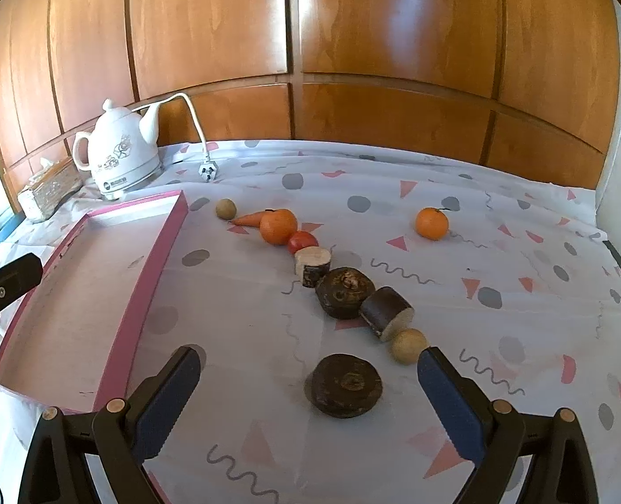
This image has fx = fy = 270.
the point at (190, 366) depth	9.3 cm
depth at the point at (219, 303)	22.0 cm
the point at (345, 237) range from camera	30.1 cm
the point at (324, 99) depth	44.8 cm
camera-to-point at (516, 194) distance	39.8 cm
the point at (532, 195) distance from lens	40.3 cm
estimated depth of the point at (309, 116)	47.3 cm
